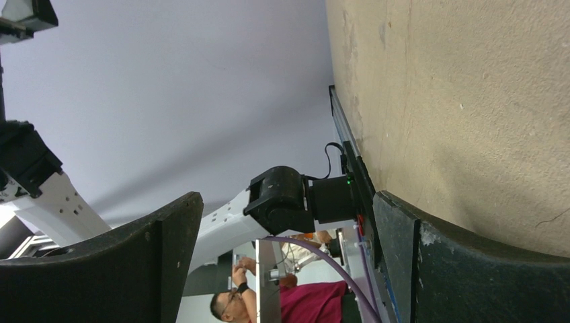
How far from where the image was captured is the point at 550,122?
0.074m

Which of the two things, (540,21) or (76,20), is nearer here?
(540,21)

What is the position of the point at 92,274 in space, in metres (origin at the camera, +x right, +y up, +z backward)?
(-0.046, -0.025, -0.067)

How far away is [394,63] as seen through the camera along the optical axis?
0.611ft

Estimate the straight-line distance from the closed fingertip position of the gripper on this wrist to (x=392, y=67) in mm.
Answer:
116

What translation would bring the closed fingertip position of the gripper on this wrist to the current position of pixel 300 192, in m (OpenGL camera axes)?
(0.014, -0.020, -0.237)

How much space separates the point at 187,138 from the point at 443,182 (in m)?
0.618

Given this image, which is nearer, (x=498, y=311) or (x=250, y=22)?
(x=498, y=311)

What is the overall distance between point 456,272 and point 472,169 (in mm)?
57

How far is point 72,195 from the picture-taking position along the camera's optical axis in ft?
1.322

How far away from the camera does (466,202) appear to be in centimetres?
12.6

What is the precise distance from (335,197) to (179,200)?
0.925 feet

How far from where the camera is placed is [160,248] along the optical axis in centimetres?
10.1

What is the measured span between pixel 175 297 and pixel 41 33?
66.5 cm

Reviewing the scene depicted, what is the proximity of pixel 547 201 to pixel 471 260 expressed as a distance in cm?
3.2

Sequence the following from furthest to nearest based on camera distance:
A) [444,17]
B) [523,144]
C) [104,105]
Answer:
[104,105] > [444,17] > [523,144]

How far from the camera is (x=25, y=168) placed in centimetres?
35.3

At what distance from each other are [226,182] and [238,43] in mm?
346

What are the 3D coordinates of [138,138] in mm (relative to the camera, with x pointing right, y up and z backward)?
(-350, 61, -668)

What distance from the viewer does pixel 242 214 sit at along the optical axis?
38.2 cm

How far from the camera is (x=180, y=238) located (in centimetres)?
12.0

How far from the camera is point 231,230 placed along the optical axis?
15.65 inches

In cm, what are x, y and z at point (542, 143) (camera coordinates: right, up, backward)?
(6.8, 0.6, -7.8)

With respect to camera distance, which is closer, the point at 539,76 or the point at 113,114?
the point at 539,76

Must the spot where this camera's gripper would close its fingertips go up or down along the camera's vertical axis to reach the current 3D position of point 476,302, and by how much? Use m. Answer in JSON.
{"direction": "down", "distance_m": 0.016}

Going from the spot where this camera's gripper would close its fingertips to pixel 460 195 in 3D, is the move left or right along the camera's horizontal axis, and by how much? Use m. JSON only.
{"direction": "right", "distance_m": 0.078}

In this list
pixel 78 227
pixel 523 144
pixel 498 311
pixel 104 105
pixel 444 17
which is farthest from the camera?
pixel 104 105
